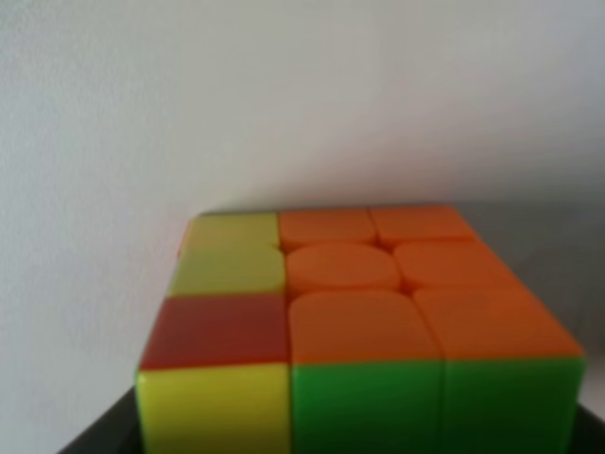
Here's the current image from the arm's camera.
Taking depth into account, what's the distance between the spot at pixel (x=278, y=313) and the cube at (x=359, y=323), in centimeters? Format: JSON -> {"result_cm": 1.2}
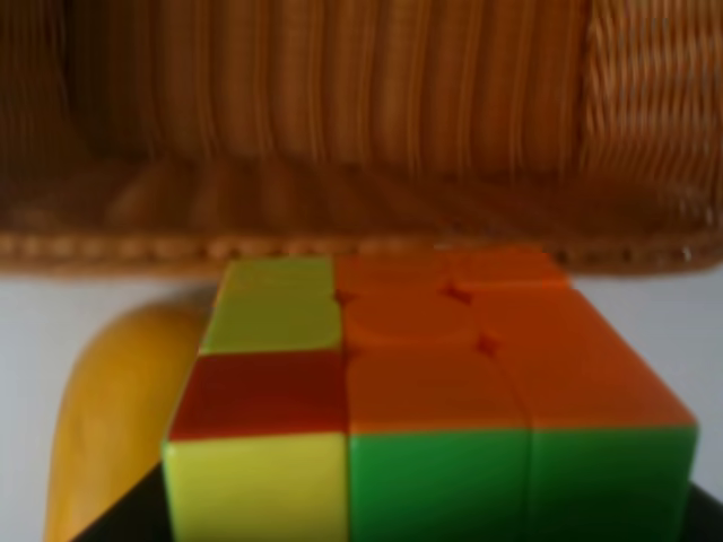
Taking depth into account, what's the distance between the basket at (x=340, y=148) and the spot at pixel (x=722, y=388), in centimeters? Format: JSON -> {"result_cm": 23.2}
